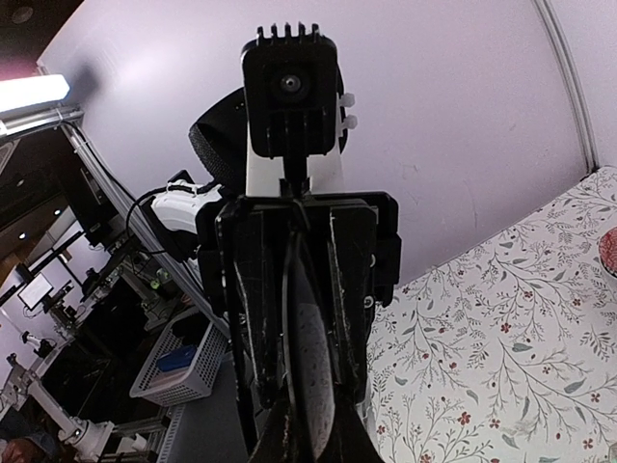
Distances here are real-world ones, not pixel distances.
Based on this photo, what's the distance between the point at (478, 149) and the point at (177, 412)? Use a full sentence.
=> Measured in 3D, the distance from the point at (478, 149) to the point at (177, 412) is 956 millimeters.
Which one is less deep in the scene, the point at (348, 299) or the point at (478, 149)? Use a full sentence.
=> Comparing the point at (348, 299) and the point at (478, 149), the smaller distance from the camera belongs to the point at (348, 299).
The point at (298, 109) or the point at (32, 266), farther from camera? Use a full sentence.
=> Comparing the point at (298, 109) with the point at (32, 266), the object at greater depth is the point at (32, 266).
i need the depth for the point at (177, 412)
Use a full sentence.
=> As far as I can tell, the point at (177, 412) is 714 millimeters from the camera.
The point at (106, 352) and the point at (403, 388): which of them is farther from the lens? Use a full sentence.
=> As for the point at (106, 352) and the point at (403, 388), the farther away is the point at (106, 352).
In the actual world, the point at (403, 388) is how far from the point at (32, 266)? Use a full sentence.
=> The straight-line distance between the point at (403, 388) and the point at (32, 266) is 3613 millimeters.
